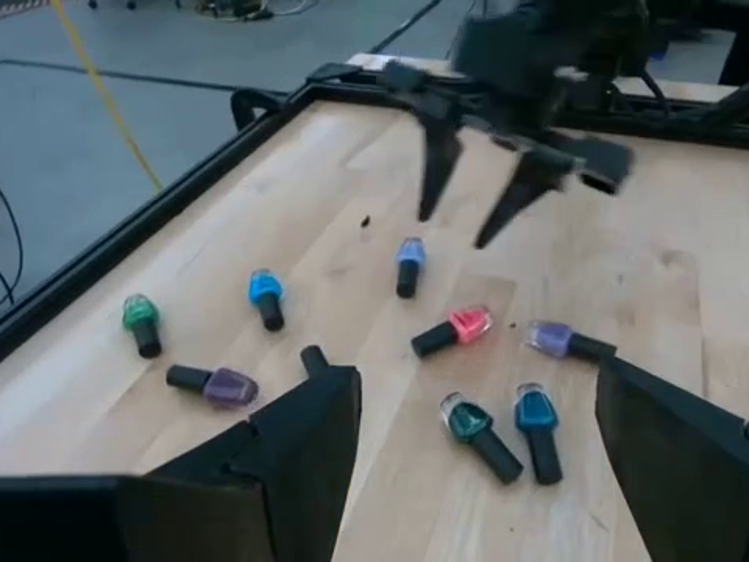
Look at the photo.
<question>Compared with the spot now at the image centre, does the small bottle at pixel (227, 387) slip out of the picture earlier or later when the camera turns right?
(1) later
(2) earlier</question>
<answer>2</answer>
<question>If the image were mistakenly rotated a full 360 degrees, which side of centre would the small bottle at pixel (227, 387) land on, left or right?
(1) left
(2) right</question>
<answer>1</answer>
